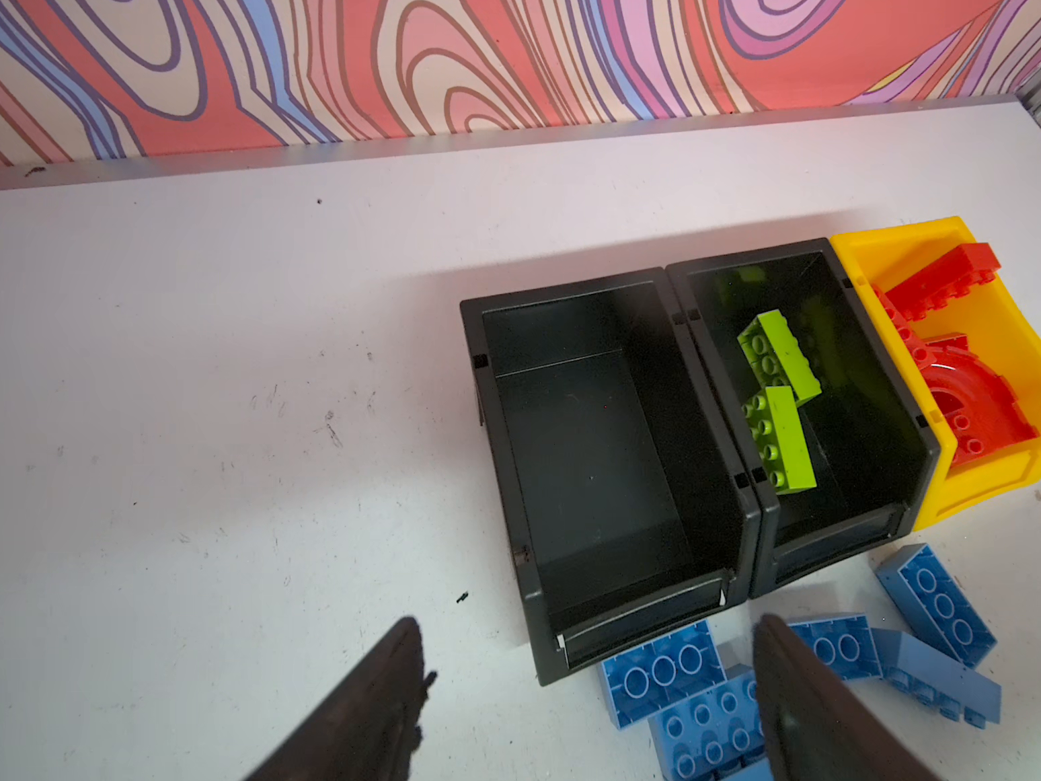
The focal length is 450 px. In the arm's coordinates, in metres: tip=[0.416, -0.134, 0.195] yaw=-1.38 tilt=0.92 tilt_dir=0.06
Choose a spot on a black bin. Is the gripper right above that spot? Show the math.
Black bin: at (627, 494)
Where the gripper would land: (537, 634)
Offset right in the image ≈ 0.060 m
Offset up in the image ≈ 0.073 m
Image right, in the arm's axes = (cos(yaw), sin(yaw)) = (cos(-1.38), sin(-1.38)) = (0.190, -0.982)
Image up, in the arm's axes = (-sin(yaw), cos(yaw)) = (0.982, 0.190)
Move = offset right × image right + offset up × image up = 0.060 × (0.190, -0.982) + 0.073 × (0.982, 0.190) = (0.083, -0.045) m
Goal = tip + move = (0.416, -0.134) + (0.083, -0.045) = (0.499, -0.179) m
Distance to move = √(0.083² + (-0.045)²) = 0.094 m
Lined up (within 0.02 m)? 0.094 ≥ 0.02, so no
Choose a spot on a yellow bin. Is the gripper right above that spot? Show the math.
Yellow bin: at (883, 256)
Where the gripper would land: (537, 634)
Offset right in the image ≈ 0.238 m
Offset up in the image ≈ 0.223 m
Image right, in the arm's axes = (cos(yaw), sin(yaw)) = (cos(-1.38), sin(-1.38)) = (0.190, -0.982)
Image up, in the arm's axes = (-sin(yaw), cos(yaw)) = (0.982, 0.190)
Move = offset right × image right + offset up × image up = 0.238 × (0.190, -0.982) + 0.223 × (0.982, 0.190) = (0.264, -0.191) m
Goal = tip + move = (0.416, -0.134) + (0.264, -0.191) = (0.680, -0.325) m
Distance to move = √(0.264² + (-0.191)²) = 0.326 m
Lined up (within 0.02 m)? 0.326 ≥ 0.02, so no
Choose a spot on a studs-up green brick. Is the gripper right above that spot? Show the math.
Studs-up green brick: at (770, 414)
Where the gripper would land: (537, 634)
Offset right in the image ≈ 0.150 m
Offset up in the image ≈ 0.119 m
Image right, in the arm's axes = (cos(yaw), sin(yaw)) = (cos(-1.38), sin(-1.38)) = (0.190, -0.982)
Image up, in the arm's axes = (-sin(yaw), cos(yaw)) = (0.982, 0.190)
Move = offset right × image right + offset up × image up = 0.150 × (0.190, -0.982) + 0.119 × (0.982, 0.190) = (0.145, -0.125) m
Goal = tip + move = (0.416, -0.134) + (0.145, -0.125) = (0.561, -0.259) m
Distance to move = √(0.145² + (-0.125)²) = 0.191 m
Lined up (within 0.02 m)? 0.191 ≥ 0.02, so no
